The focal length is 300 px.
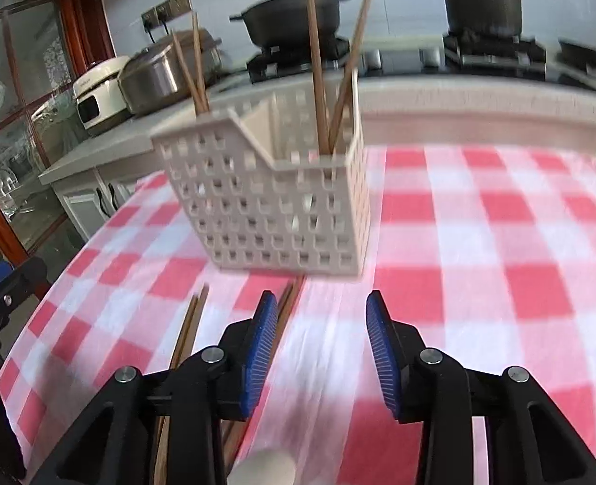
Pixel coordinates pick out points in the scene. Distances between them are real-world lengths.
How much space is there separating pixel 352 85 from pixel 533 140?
13.50 inches

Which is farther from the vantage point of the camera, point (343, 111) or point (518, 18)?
point (518, 18)

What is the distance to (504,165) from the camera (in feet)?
1.036

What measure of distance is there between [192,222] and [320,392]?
0.563 feet

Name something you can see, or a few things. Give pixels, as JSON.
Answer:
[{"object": "white spoon", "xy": [264, 482]}]

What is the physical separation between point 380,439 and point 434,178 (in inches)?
11.56

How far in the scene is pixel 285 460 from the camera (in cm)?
14.1

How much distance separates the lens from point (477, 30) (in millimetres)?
410

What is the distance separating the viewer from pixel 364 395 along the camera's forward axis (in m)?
0.164

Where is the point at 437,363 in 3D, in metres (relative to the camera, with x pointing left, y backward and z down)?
(-0.039, -0.072, 0.035)

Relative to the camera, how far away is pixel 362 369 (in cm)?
17.9

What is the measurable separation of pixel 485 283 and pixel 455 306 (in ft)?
0.118

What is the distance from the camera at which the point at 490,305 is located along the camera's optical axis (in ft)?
0.604

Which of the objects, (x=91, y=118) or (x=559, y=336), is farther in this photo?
(x=91, y=118)

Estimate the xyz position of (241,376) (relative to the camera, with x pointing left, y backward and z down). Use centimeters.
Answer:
(1.7, -7.7, 3.8)

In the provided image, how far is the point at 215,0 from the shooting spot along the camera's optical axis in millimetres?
767

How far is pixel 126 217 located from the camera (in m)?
0.450

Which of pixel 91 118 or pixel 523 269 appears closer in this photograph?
pixel 523 269
